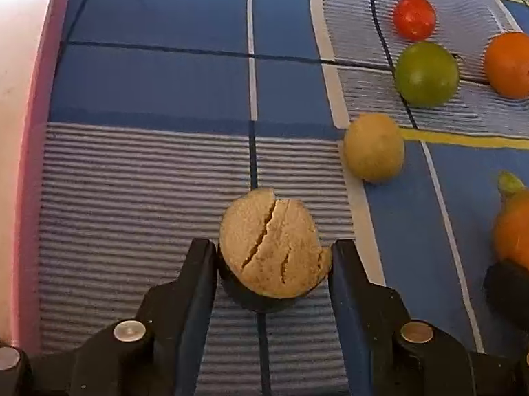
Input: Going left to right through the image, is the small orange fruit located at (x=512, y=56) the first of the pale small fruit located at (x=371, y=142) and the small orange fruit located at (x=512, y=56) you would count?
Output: No.
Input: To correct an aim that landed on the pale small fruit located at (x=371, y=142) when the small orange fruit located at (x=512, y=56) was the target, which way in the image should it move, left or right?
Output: Right.
